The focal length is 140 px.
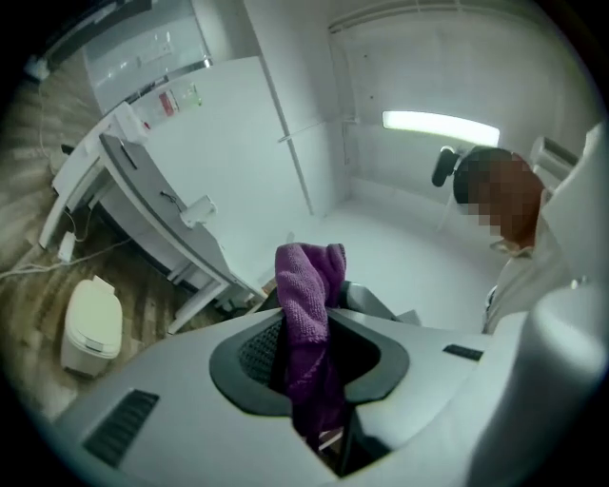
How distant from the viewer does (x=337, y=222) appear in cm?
246.7

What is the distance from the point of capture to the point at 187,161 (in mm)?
1021

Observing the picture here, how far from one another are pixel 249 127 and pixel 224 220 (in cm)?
105.8

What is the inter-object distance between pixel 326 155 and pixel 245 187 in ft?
4.466

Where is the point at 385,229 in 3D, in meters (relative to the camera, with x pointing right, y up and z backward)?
(1.260, 0.151, -2.069)

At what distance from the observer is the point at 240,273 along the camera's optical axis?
146.3 centimetres

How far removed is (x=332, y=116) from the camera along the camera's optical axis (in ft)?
5.772

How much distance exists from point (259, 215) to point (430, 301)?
230.1cm

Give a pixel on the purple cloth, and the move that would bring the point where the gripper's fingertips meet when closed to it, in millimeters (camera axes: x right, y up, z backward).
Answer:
(306, 285), offset (-6, 19, 8)

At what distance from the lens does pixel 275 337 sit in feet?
0.279

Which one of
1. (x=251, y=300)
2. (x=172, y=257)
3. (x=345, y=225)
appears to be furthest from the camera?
(x=345, y=225)

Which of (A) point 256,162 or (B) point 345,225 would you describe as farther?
(B) point 345,225

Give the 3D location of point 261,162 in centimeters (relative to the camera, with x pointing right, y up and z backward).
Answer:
(-50.4, 89.6, -151.6)

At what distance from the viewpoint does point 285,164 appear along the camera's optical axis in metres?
1.727

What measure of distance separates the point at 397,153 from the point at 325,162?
3.600 feet

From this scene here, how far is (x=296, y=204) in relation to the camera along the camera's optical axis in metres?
2.136

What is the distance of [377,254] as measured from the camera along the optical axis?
1836mm

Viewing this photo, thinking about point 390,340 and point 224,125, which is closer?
point 390,340
